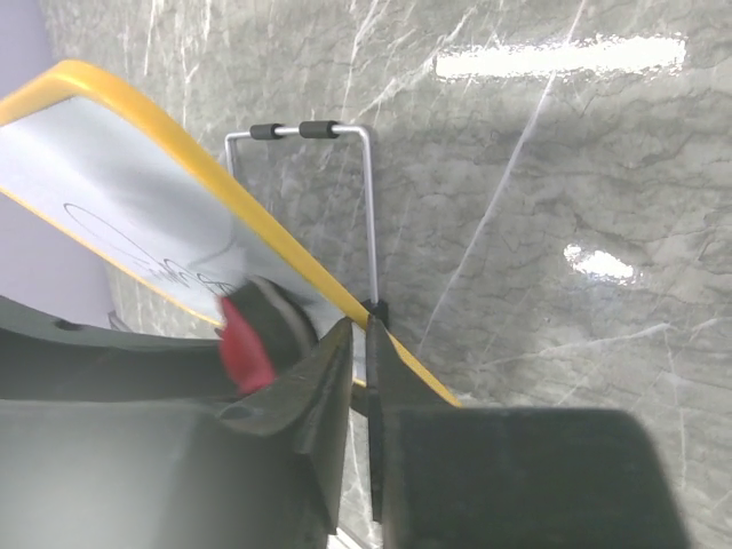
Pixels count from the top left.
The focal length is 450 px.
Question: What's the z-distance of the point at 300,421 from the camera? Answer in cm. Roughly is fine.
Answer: 7 centimetres.

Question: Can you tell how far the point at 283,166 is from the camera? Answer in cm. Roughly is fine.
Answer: 30 centimetres.

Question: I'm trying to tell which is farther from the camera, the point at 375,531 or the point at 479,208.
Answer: The point at 375,531.

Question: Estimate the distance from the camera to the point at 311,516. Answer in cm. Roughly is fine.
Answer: 8 centimetres.

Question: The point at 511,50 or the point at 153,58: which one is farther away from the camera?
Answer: The point at 153,58.

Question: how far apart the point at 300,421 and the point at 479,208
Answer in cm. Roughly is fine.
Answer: 16 centimetres.

